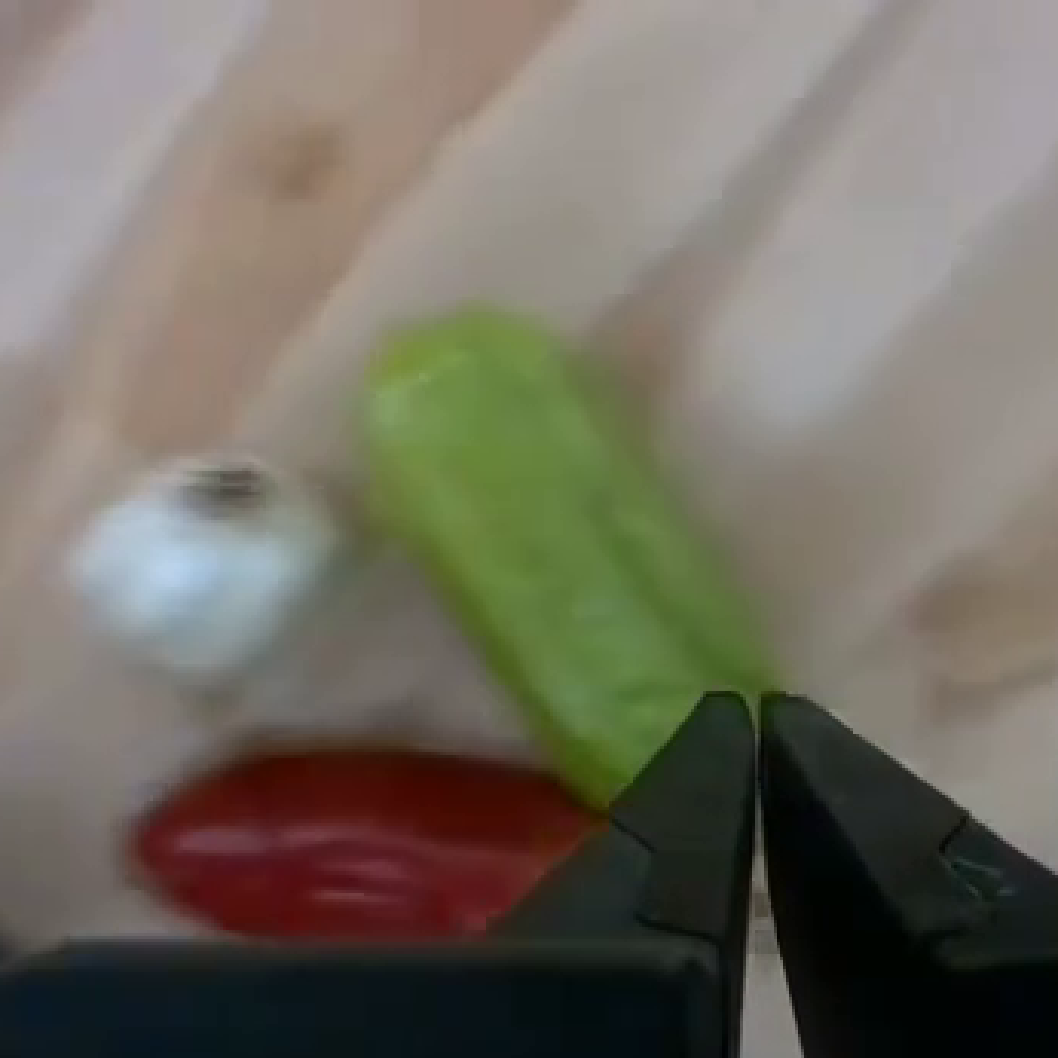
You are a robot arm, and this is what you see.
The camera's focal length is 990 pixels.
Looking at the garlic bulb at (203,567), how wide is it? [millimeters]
37 mm
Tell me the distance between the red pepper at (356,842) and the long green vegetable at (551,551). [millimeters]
77 mm
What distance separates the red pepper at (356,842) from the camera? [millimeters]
196 mm
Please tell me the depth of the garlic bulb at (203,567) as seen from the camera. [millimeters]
168 mm
